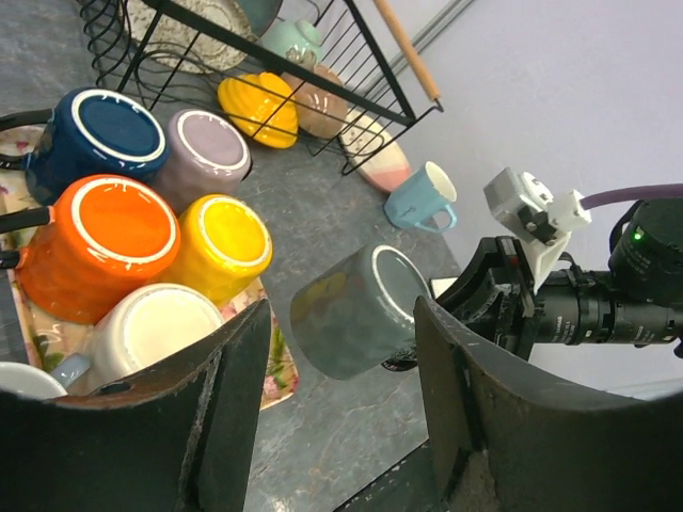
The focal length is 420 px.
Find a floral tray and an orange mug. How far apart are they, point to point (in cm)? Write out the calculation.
Floral tray: at (50, 338), depth: about 29.9 cm
Orange mug: at (108, 239), depth: about 27.3 cm
Offset across the image: about 9.1 cm
Depth offset = 29.9 - 27.3 = 2.6 cm
Straight-line distance = sqrt(offset across the image^2 + depth offset^2) = sqrt(9.1^2 + 2.6^2) = 9.5 cm
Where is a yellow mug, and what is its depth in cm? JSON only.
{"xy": [226, 245], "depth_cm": 34.3}
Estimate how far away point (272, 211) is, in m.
0.546
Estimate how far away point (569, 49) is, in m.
0.755
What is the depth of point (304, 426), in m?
0.417
